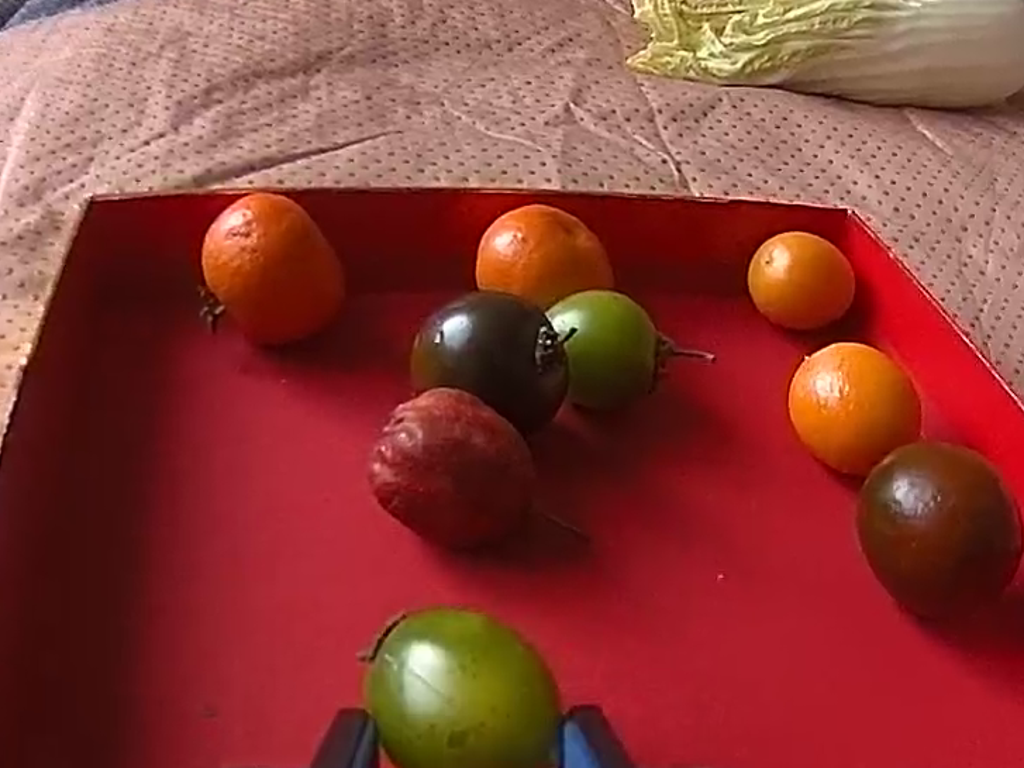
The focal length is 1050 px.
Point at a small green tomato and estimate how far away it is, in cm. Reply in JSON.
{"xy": [604, 345], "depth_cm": 25.8}
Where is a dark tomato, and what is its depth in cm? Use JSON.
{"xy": [488, 357], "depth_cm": 23.6}
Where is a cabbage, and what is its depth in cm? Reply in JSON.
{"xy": [826, 26], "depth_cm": 42.7}
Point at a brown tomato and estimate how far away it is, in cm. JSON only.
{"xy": [935, 529], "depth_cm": 20.5}
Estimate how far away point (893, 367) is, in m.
0.252
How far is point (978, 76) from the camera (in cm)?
43.7
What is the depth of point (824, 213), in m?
0.309
